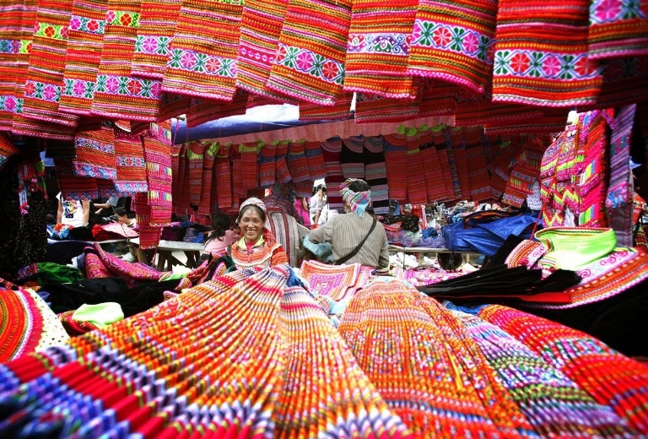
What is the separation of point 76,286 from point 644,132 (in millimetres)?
2444

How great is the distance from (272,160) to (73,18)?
3.63 metres

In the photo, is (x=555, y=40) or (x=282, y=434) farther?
(x=555, y=40)

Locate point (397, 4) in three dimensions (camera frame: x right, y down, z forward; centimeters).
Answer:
(22, -63, 117)

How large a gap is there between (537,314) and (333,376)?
0.80 meters

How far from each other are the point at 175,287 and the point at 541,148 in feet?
13.5

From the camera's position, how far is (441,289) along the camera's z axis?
4.66ft

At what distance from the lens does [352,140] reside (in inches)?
201

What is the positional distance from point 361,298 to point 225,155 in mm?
4417

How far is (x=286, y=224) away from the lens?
18.0ft

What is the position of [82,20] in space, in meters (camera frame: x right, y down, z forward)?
(-1.07, -0.88, 1.76)

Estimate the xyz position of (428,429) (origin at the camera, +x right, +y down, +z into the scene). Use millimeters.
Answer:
(162, 326, 616)

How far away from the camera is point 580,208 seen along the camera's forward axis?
2082 mm

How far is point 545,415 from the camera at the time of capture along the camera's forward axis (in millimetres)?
657

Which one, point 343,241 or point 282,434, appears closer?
point 282,434

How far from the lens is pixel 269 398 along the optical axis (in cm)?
64

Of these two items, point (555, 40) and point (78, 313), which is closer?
point (555, 40)

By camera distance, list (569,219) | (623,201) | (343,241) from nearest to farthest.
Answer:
(623,201), (569,219), (343,241)

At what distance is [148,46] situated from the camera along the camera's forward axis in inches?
59.2

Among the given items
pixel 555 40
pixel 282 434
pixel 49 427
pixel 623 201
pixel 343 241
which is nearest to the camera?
pixel 49 427

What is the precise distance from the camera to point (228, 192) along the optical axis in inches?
217

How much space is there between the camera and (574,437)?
60 cm

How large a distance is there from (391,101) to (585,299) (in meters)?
0.91
